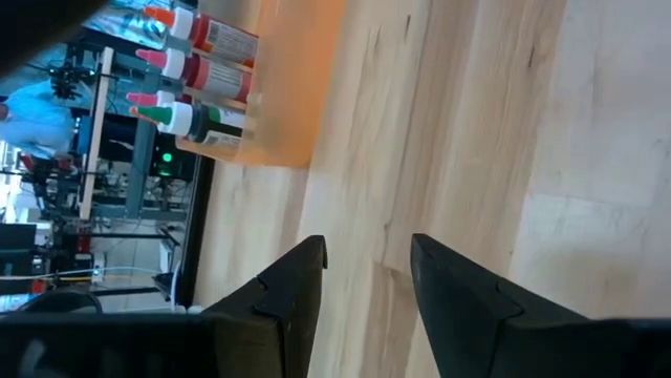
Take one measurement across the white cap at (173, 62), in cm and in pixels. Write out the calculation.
Real size: about 2.8 cm
Edge pixels: (171, 78), (176, 49)
Size in pixels = sqrt((176 - 171)^2 + (78 - 49)^2) = 29 px
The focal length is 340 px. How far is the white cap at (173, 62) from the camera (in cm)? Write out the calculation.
Depth = focal length * real size / size in pixels = 340 * 2.8 / 29 = 32.8 cm
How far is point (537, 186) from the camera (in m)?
0.15
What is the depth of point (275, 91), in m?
0.25
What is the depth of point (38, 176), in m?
2.37
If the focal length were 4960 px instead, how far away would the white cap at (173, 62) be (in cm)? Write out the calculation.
Depth = focal length * real size / size in pixels = 4960 * 2.8 / 29 = 478.9 cm
